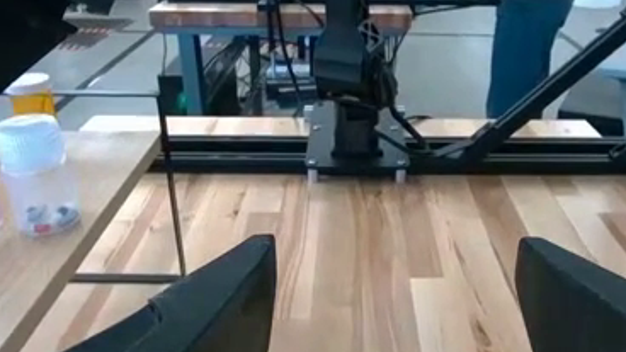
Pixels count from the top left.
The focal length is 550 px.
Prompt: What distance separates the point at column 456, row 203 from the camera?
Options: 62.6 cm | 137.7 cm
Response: 62.6 cm

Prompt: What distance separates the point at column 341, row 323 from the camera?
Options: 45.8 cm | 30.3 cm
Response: 45.8 cm

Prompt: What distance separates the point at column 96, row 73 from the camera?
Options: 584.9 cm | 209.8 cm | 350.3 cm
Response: 350.3 cm

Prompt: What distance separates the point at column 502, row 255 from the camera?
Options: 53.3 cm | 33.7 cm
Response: 53.3 cm

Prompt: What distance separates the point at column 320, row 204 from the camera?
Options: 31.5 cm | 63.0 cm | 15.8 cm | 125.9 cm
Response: 63.0 cm

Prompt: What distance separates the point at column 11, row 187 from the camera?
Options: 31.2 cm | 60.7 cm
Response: 31.2 cm

